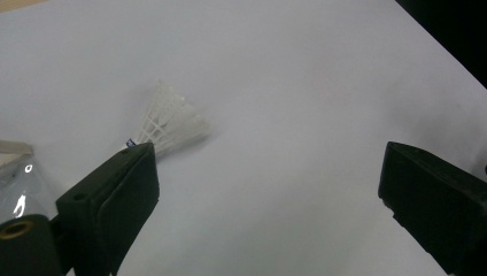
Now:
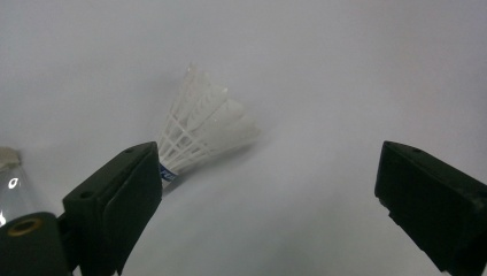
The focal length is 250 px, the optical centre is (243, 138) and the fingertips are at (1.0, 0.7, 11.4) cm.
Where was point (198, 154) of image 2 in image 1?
[167, 142]
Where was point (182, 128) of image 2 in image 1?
[155, 124]
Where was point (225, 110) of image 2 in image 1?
[184, 111]
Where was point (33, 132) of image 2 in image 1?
[40, 131]
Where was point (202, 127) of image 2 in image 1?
[169, 123]
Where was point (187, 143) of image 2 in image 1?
[159, 134]
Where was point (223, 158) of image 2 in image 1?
[186, 146]
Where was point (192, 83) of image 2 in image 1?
[161, 94]
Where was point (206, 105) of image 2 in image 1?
[170, 108]
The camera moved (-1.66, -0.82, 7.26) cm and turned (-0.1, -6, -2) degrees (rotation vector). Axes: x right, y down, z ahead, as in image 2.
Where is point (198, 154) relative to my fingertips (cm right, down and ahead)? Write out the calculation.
In image 1: (167, 142)
Lens distortion: small
With the camera's turn undone = (167, 142) rotated by (0.1, 6, 2) degrees = (195, 139)
Parallax in y = 139 - 154 = -15 px
Pixels from centre = 139 - 138 = 1 px
Depth = (focal length · move down - pixels from centre · move ahead) / parallax = (250 · (-0.82) - 1 · 7.26) / (-15) = (-205 - 7.26) / (-15) = -212.26 / (-15) = 14.2 cm
Right of the camera = (x - centre x) · depth / focal length = (198 - 243) · 14.2 / 250 = -2.6 cm
Down from the camera = (y - centre y) · depth / focal length = (154 - 138) · 14.2 / 250 = 0.9 cm
Offset = (right, down, depth) - fingertips = (-2.6, 0.9, 14.2) - (1.0, 0.7, 11.4) = (-3.6, 0.2, 2.8) cm
Between the fingers? no
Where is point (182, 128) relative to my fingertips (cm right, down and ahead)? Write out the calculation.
In image 1: (155, 124)
Lens distortion: small
With the camera's turn undone = (155, 124) rotated by (0.1, 6, 2) degrees = (184, 121)
Parallax in y = 121 - 128 = -7 px, too small to triangulate
Depth ≈ 14.1 cm
Right of the camera = (x - centre x) · depth / focal length = (182 - 243) · 14.1 / 250 = -3.4 cm
Down from the camera = (y - centre y) · depth / focal length = (128 - 138) · 14.1 / 250 = -0.6 cm
Offset = (right, down, depth) - fingertips = (-3.4, -0.6, 14.1) - (1.0, 0.7, 11.4) = (-4.4, -1.3, 2.7) cm
Between the fingers? no
